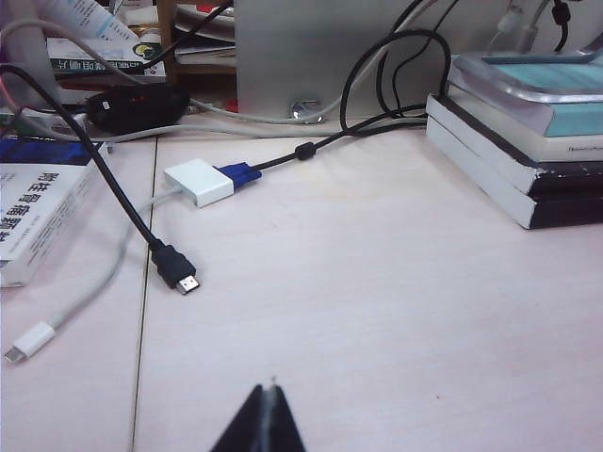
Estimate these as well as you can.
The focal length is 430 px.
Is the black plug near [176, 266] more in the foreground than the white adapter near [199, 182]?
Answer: Yes
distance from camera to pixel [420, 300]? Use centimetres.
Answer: It's 30.4cm away.
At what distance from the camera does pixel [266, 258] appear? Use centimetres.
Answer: I'd say 33.1cm.
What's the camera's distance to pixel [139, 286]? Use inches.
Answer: 11.7in or so.
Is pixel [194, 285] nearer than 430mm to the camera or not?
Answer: Yes
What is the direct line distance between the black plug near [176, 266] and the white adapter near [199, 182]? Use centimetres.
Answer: 11.6cm
